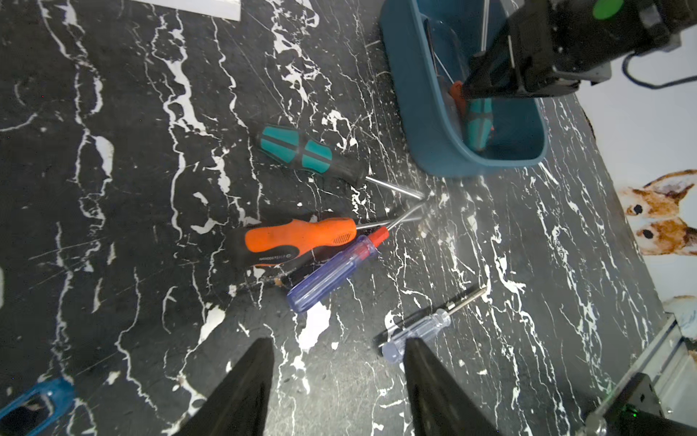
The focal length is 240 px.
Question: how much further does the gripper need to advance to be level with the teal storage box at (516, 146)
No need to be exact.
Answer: 0.24 m

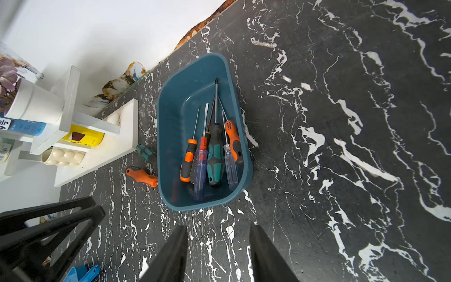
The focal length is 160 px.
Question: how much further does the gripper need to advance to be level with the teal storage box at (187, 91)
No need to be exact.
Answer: 0.30 m

